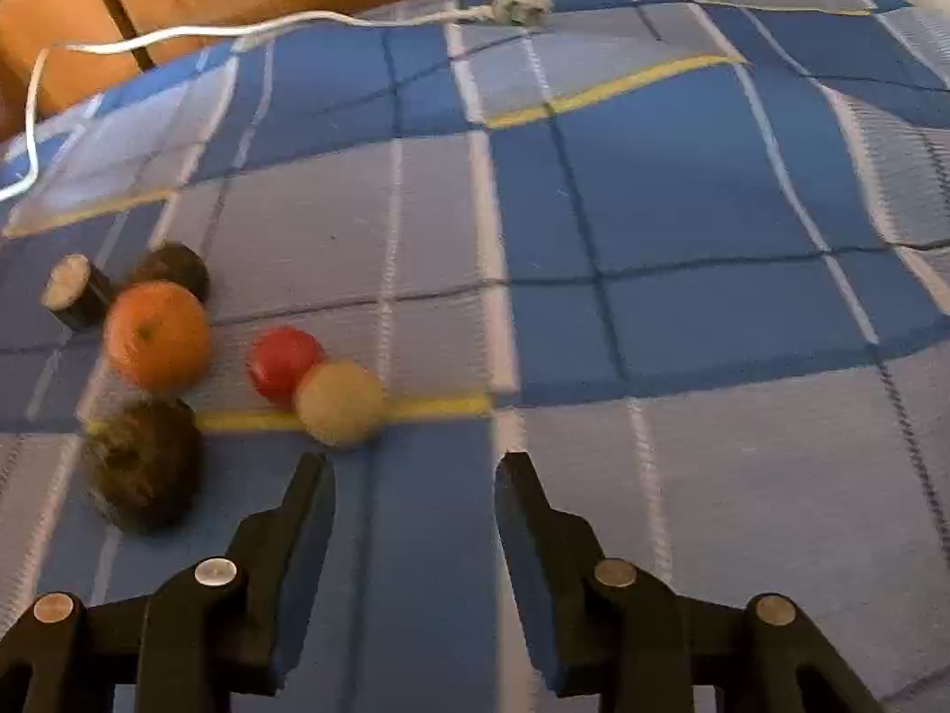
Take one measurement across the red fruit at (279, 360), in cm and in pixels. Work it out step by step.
Actual span ≈ 2.4 cm
Opposite edges: (257, 391), (302, 332)
Apparent span = √((302 − 257)² + (391 − 332)²) = 74 px
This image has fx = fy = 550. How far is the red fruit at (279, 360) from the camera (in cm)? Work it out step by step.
Distance = focal length × actual span / apparent span = 550 × 2.4 / 74 = 17.8 cm
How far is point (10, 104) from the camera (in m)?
0.47
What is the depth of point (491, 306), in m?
0.19
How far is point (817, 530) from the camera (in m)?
0.11
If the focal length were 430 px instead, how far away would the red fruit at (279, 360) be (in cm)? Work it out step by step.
Distance = focal length × actual span / apparent span = 430 × 2.4 / 74 = 13.9 cm
